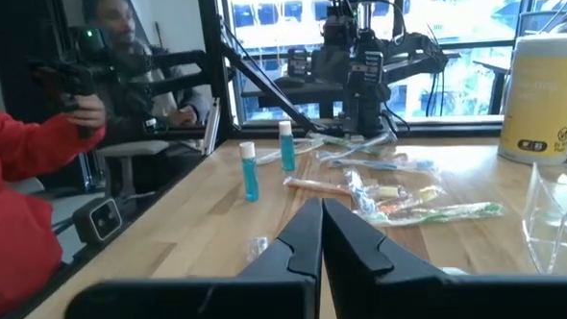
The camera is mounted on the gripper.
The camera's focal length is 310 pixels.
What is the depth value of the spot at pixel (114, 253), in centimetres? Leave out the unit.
39.0
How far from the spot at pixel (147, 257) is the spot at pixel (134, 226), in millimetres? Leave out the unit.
84
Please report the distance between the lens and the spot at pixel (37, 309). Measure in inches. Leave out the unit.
12.4
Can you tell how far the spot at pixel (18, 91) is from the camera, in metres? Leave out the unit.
1.744
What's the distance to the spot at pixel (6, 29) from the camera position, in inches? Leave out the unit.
65.4
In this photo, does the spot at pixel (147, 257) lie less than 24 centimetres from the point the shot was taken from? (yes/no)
No
